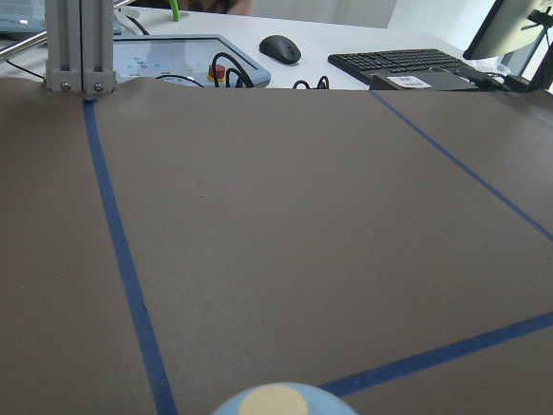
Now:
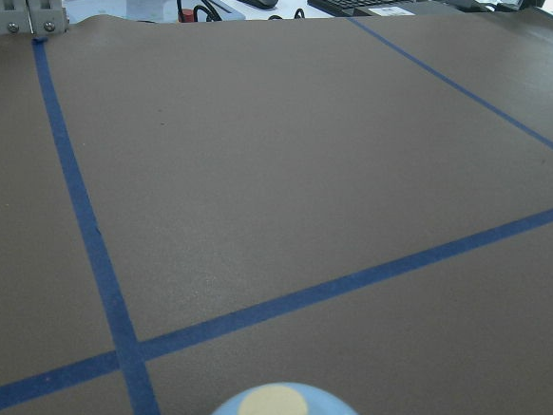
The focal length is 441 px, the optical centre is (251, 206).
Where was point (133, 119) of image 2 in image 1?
[175, 190]
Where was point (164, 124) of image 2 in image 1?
[203, 198]
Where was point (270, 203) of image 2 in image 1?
[299, 288]
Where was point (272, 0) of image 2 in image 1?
[295, 56]
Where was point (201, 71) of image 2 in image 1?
[236, 142]
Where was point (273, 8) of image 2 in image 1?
[295, 63]
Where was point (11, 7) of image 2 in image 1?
[67, 68]
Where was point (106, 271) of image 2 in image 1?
[154, 351]
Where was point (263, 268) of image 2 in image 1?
[294, 357]
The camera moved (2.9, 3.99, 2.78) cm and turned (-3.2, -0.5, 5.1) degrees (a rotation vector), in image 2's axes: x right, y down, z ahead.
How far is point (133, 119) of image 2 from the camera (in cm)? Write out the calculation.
Same point in image 1: (175, 190)
Lens distortion: small
Corrected for the turn = (175, 190) rotated by (3.2, 0.5, -5.1) degrees = (176, 172)
Parallax in y = 172 - 119 = 53 px
Pixels from centre = 172 - 206 = -34 px
Depth = (focal length × move down - pixels from centre × move ahead) / parallax = (441 × 3.99 - (-34) × 2.78) / 53 = (1759.59 - (-94.52)) / 53 = 1854.11 / 53 = 35.0 cm
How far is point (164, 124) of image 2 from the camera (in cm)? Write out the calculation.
Same point in image 1: (203, 198)
Lens distortion: small
Corrected for the turn = (203, 198) rotated by (3.2, 0.5, -5.1) degrees = (205, 178)
Parallax in y = 178 - 124 = 54 px
Pixels from centre = 178 - 206 = -28 px
Depth = (focal length × move down - pixels from centre × move ahead) / parallax = (441 × 3.99 - (-28) × 2.78) / 54 = (1759.59 - (-77.84)) / 54 = 1837.43 / 54 = 34.0 cm
